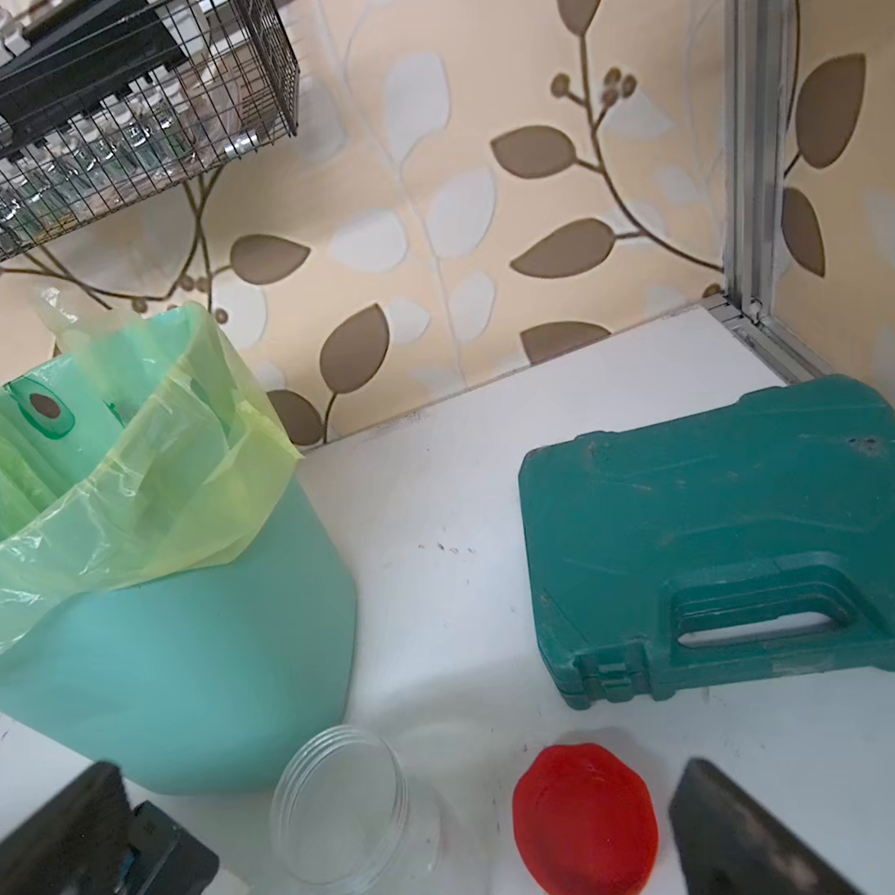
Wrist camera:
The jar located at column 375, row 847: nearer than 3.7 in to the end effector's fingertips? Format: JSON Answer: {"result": false}
